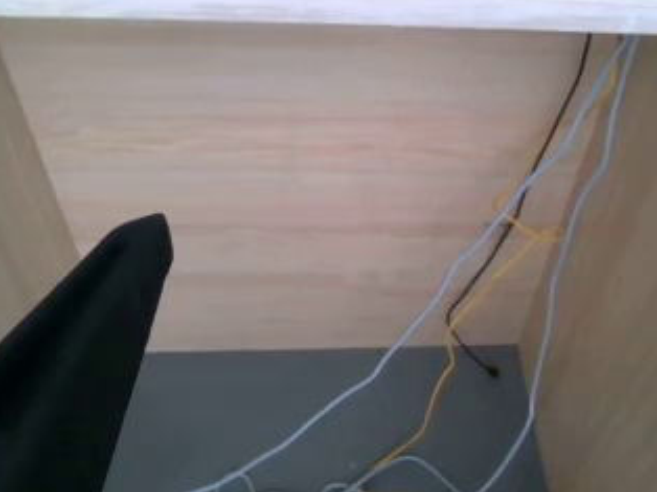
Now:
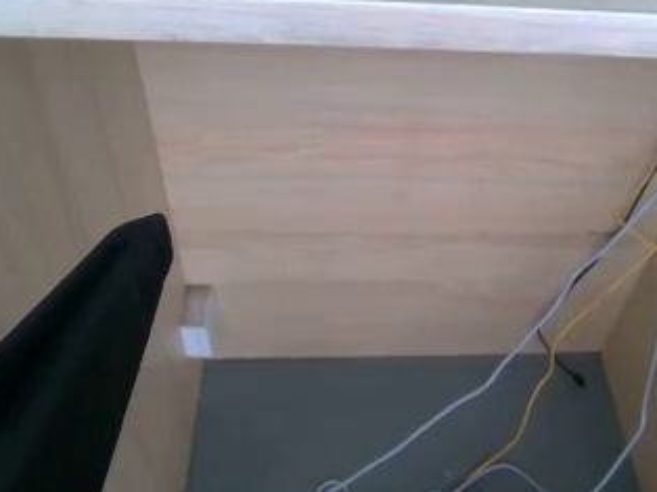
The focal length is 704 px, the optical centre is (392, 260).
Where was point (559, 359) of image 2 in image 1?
[471, 351]
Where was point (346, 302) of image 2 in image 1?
[249, 294]
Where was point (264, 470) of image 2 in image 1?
[167, 461]
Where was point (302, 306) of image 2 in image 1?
[206, 298]
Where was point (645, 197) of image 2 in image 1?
[532, 186]
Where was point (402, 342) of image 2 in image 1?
[313, 334]
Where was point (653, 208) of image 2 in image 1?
[542, 197]
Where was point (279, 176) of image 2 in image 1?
[159, 168]
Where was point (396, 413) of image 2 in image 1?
[304, 405]
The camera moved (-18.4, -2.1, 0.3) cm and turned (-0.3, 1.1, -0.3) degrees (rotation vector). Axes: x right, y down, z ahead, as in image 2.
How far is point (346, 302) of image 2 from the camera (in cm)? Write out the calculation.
Same point in image 1: (249, 294)
Lens distortion: small
Corrected for the turn = (249, 294) rotated by (0.3, -1.1, 0.3) degrees = (235, 290)
Parallax in x = 235 - 346 = -111 px
Pixels from centre = 235 - 392 = -157 px
Depth = (focal length * move right - pixels from centre * move ahead) / parallax = (704 * (-18.4) - (-157) * 0.3) / (-111) = (-12953.6 - (-47.1)) / (-111) = -12906.5 / (-111) = 116.3 cm
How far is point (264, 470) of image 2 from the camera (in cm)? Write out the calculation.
Same point in image 1: (167, 461)
Lens distortion: small
Corrected for the turn = (167, 461) rotated by (0.3, -1.1, 0.3) degrees = (151, 457)
Parallax in x = 151 - 264 = -113 px
Pixels from centre = 151 - 392 = -241 px
Depth = (focal length * move right - pixels from centre * move ahead) / parallax = (704 * (-18.4) - (-241) * 0.3) / (-113) = (-12953.6 - (-72.3)) / (-113) = -12881.3 / (-113) = 114.0 cm
